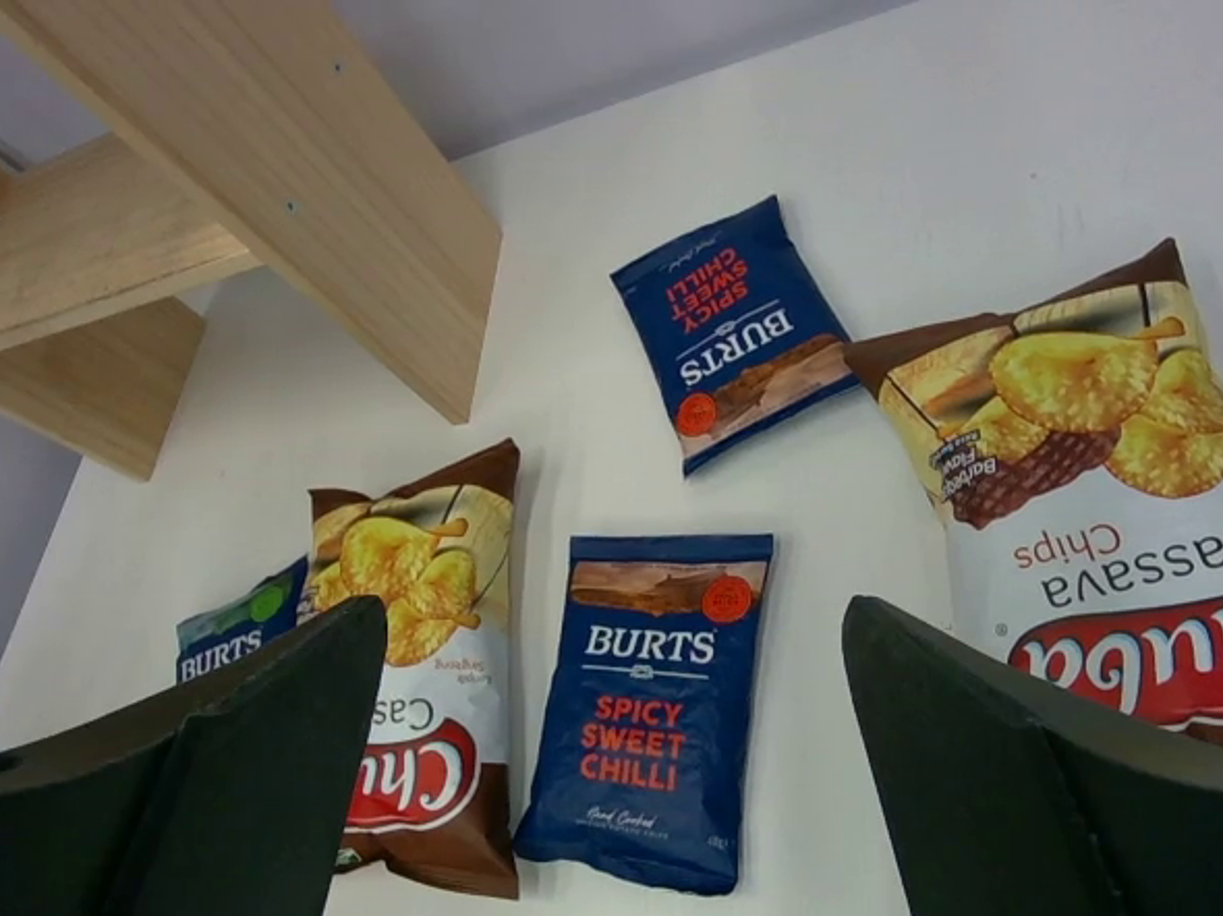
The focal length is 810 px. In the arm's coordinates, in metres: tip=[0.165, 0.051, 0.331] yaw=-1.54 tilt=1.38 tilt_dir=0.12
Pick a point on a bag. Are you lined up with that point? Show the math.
Bag: pixel (645, 726)
Where the gripper would land if lowered vertically: (885, 819)
Gap right in the image ≈ -0.118 m
Gap up in the image ≈ 0.054 m
Image right, in the arm's axes = (cos(yaw), sin(yaw)) = (cos(-1.54), sin(-1.54)) = (0.031, -1.000)
Image up, in the arm's axes = (-sin(yaw), cos(yaw)) = (1.000, 0.031)
Move = gap right · image right + gap up · image up = -0.118 · (0.031, -1.000) + 0.054 · (1.000, 0.031) = (0.050, 0.120) m
Goal = tip + move = (0.165, 0.051) + (0.050, 0.120) = (0.215, 0.171) m
Distance to move = √(0.050² + 0.120²) = 0.130 m
Lined up (within 0.02 m)? 0.130 ≥ 0.02, so no
